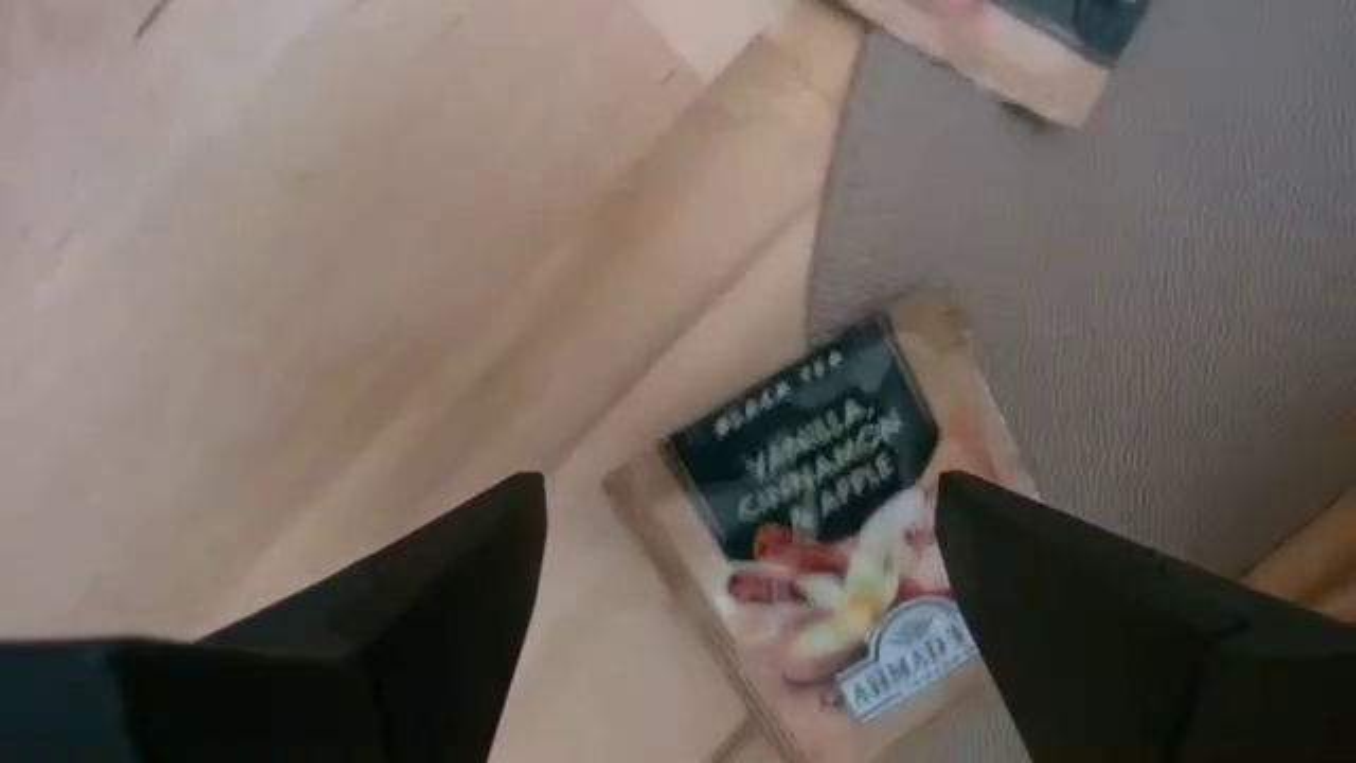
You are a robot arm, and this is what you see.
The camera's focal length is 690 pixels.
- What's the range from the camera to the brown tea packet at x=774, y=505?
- about 12 cm
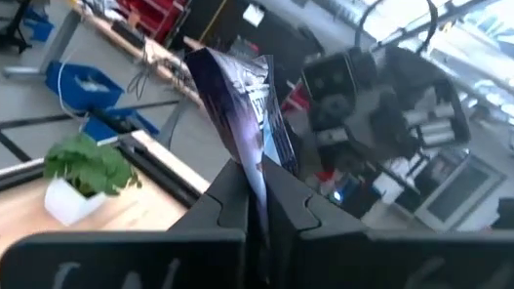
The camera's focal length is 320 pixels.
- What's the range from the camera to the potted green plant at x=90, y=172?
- about 44 cm
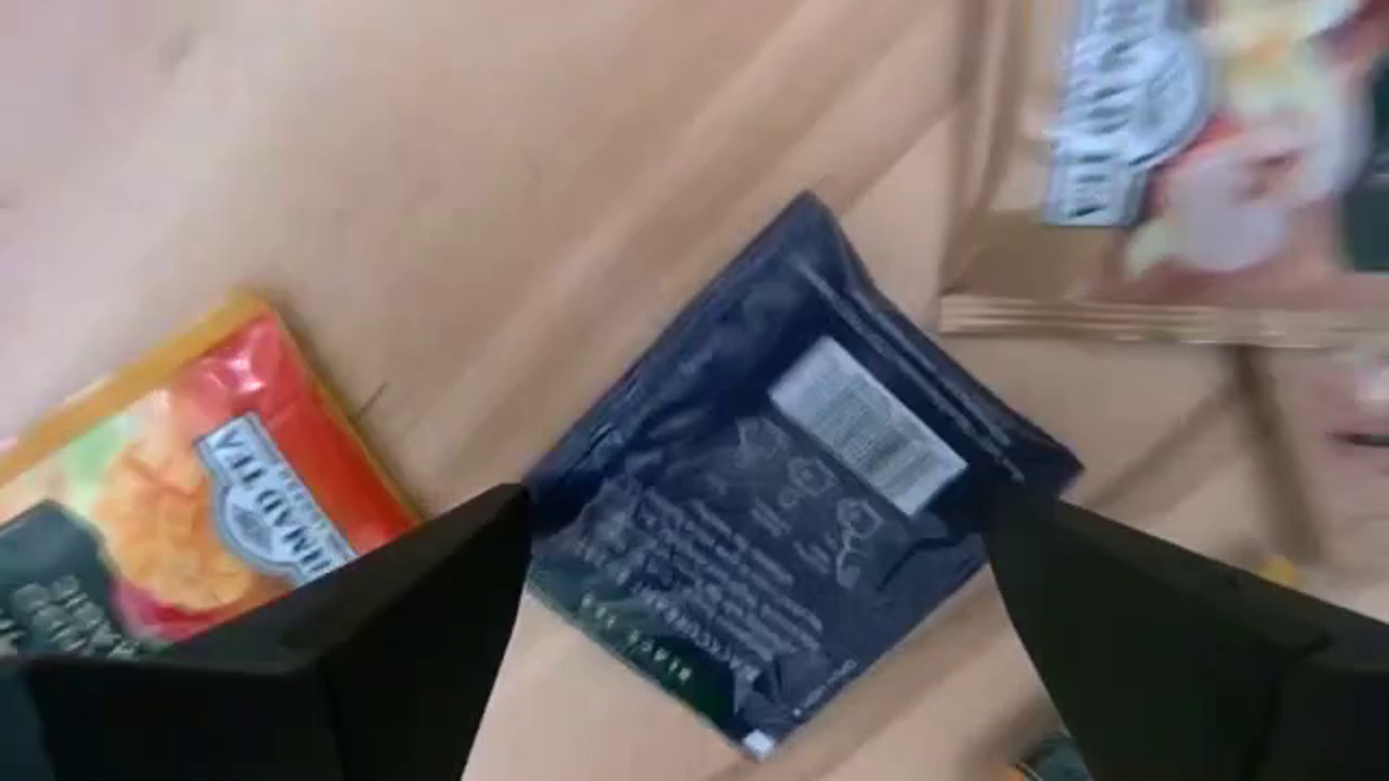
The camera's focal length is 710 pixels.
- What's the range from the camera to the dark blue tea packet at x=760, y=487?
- about 10 cm
